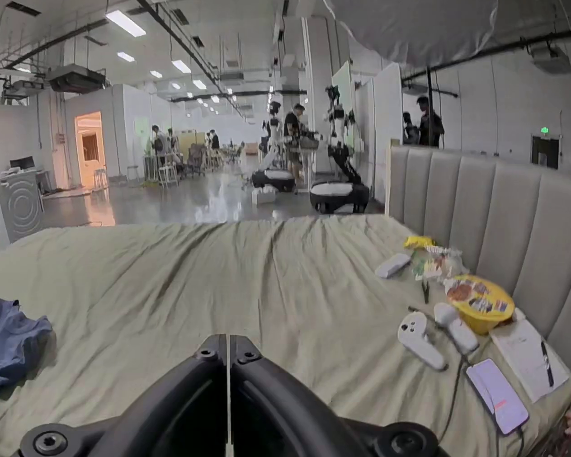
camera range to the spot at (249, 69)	6788 mm.
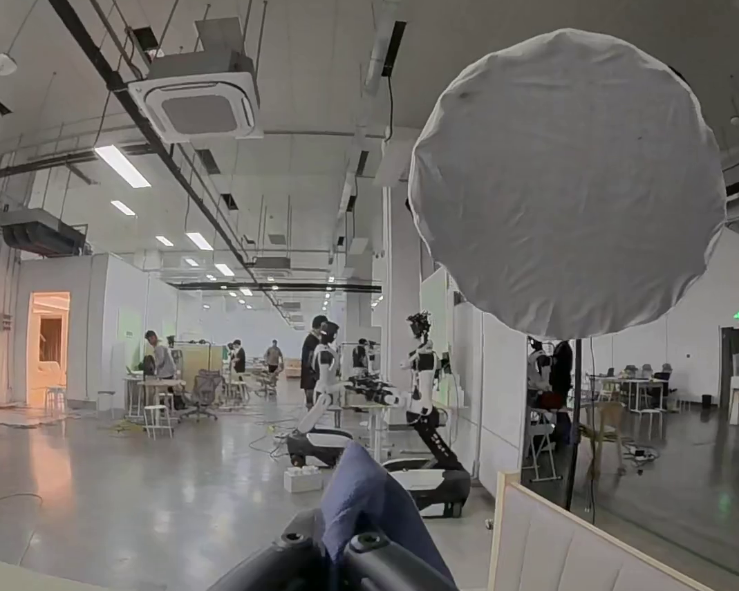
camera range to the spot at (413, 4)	3421 mm.
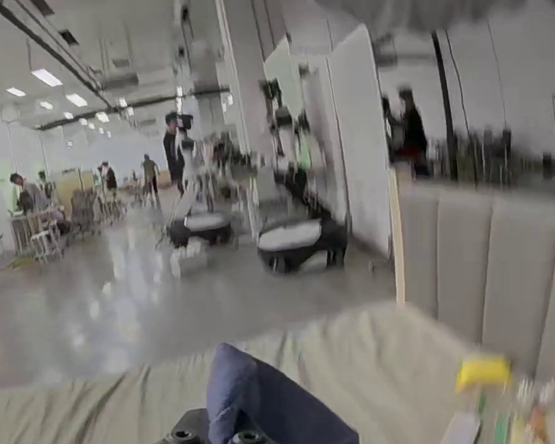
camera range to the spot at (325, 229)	2633 mm.
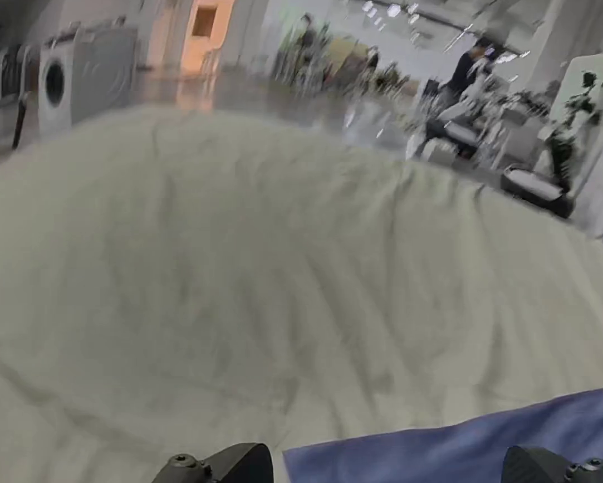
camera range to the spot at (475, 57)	3207 mm.
